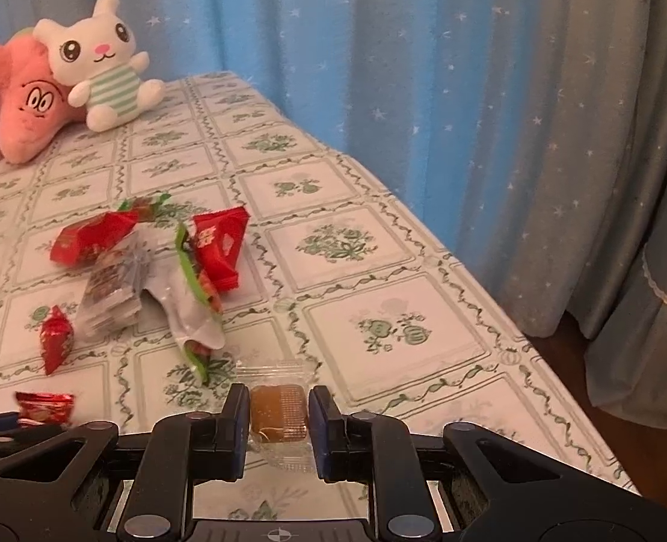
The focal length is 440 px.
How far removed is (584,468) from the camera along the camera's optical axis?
17.7 cm

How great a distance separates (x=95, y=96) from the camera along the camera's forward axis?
18.63 inches

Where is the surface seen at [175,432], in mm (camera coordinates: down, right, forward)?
(33, -32, 84)

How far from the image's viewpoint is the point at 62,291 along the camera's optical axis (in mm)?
276

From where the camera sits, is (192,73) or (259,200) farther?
(192,73)

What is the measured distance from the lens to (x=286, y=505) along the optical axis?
172 millimetres

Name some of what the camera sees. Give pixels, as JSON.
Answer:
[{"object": "clear wrapper", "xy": [278, 409]}]

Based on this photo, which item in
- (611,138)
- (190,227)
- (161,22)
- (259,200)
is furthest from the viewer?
(611,138)

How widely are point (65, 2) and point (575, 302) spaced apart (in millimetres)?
1439

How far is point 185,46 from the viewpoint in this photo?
667mm

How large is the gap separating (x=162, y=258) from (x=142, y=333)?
0.155 ft

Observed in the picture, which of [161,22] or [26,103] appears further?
[161,22]

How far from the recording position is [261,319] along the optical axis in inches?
10.15

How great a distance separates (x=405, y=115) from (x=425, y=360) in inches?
27.28

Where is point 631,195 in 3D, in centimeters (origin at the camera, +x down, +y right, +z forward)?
(-19.3, 75.1, 93.4)

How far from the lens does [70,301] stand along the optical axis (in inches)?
10.62

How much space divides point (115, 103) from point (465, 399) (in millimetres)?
515

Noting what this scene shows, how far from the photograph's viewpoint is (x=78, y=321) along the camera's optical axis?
23.1cm
